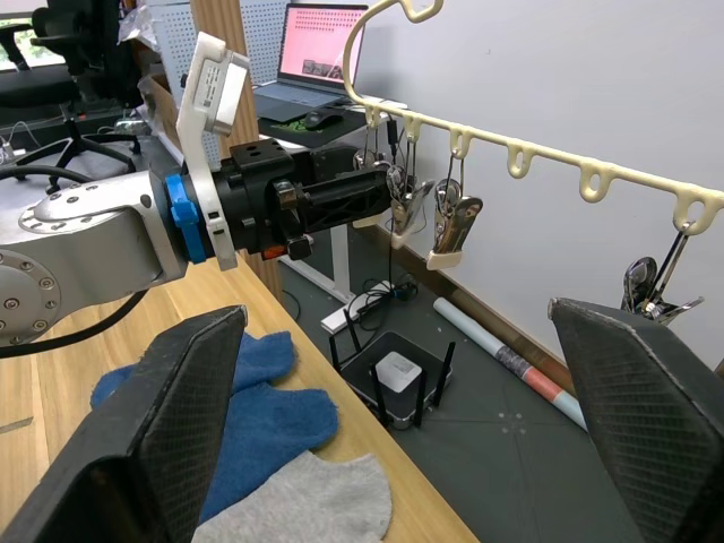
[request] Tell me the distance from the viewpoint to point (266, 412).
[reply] 36.8cm
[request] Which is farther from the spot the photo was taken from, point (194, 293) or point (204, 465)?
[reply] point (194, 293)
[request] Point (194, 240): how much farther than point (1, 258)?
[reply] 4.6cm
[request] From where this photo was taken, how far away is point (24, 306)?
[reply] 19.7cm
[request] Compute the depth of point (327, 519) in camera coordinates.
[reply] 29.9cm
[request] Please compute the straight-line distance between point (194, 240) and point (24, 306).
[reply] 7.9cm
